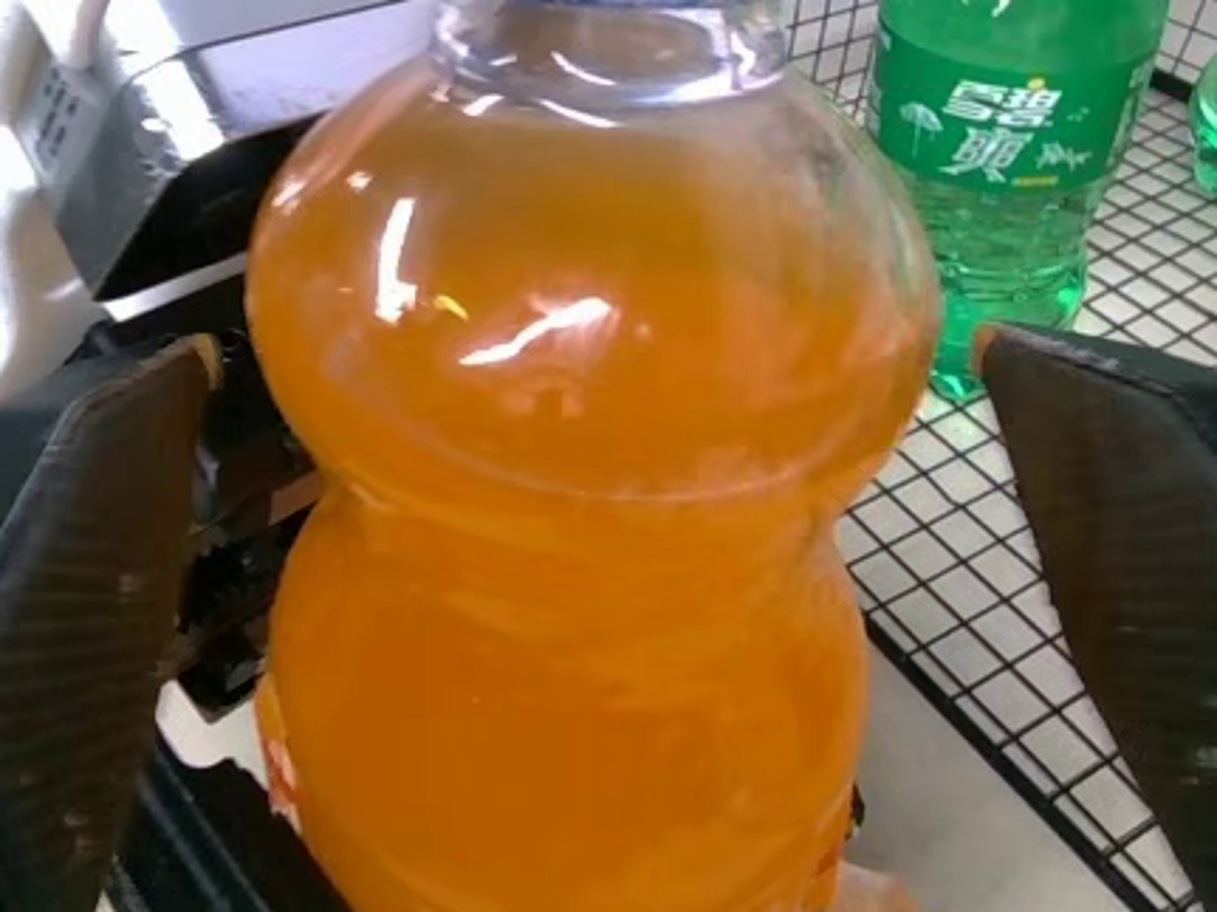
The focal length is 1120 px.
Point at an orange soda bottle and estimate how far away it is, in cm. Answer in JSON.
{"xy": [594, 295], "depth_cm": 7.7}
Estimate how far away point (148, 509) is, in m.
0.082
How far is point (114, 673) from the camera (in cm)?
7.5
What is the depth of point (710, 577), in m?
0.087
